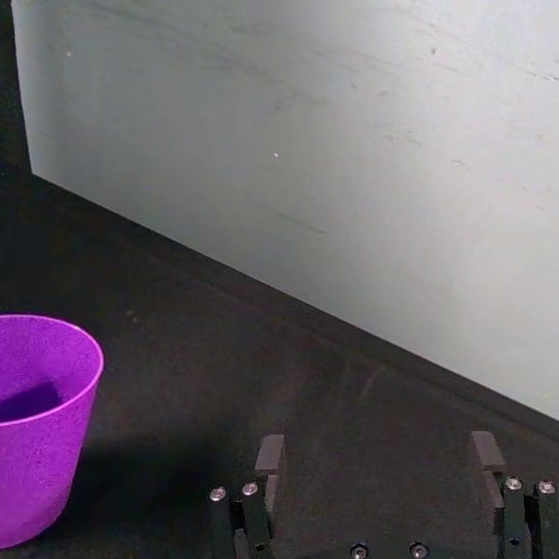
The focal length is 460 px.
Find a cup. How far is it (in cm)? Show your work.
Position in the image: (36, 363)
Edge pixels: (38, 316), (38, 533)
Size in pixels = 533 − 316 = 217 px
True size ≈ 9.6 cm
Distance = focal length × true size ÷ size in pixels = 460 × 9.6 ÷ 217 = 20.4 cm
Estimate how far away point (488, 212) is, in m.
0.65
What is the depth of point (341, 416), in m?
0.33
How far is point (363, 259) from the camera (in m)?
0.73
